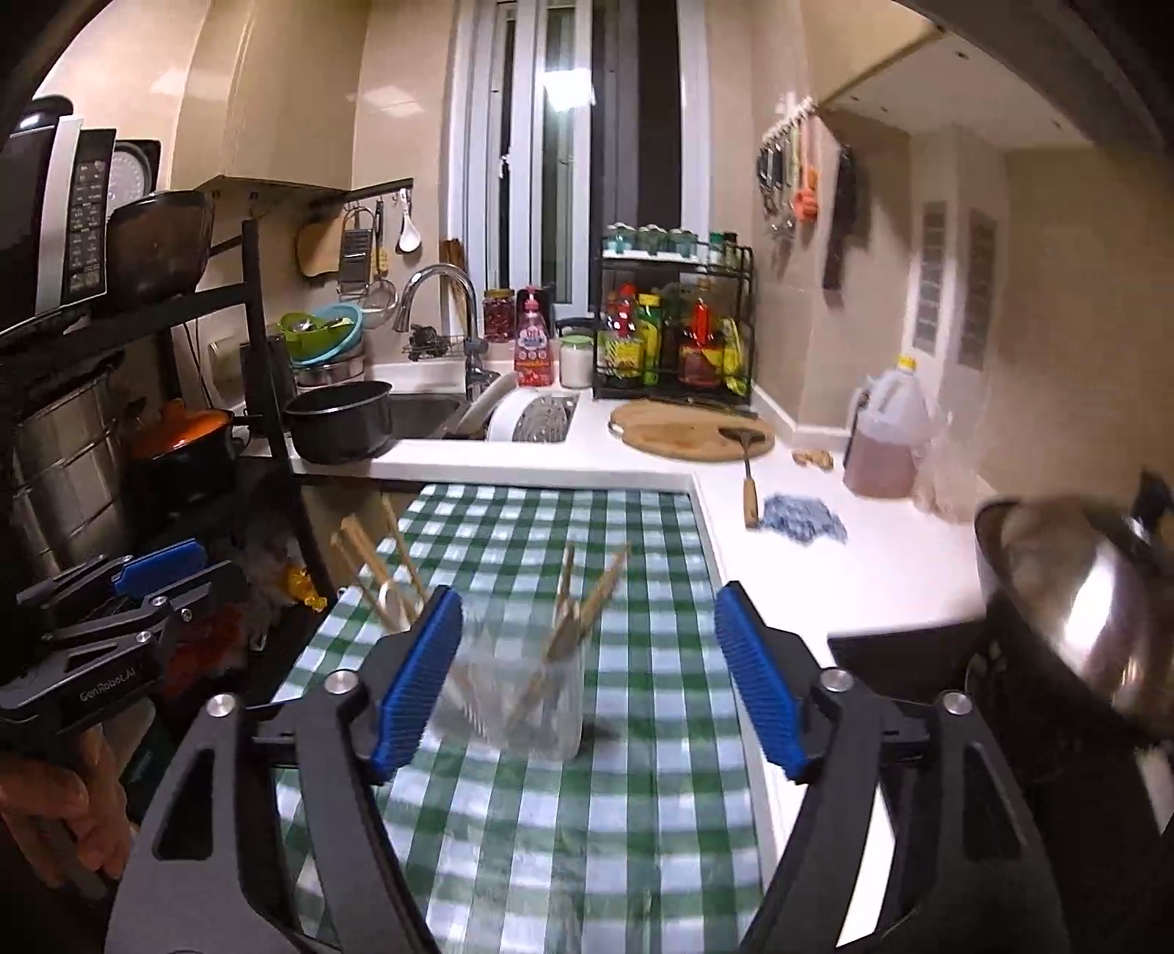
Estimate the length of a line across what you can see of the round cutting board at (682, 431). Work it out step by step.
Real size ≈ 34.1 cm
Edge pixels: (609, 421), (773, 445)
Apparent size = sqrt((773 - 609)^2 + (445 - 421)^2) = 166 px
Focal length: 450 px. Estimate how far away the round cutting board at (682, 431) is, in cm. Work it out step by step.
Depth = focal length * real size / apparent size = 450 * 34.1 / 166 = 92.4 cm
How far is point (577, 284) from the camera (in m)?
1.25
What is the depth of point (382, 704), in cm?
7.4
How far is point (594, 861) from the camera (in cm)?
25.5
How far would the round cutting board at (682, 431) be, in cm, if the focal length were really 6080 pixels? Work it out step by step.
Depth = focal length * real size / apparent size = 6080 * 34.1 / 166 = 1249.0 cm
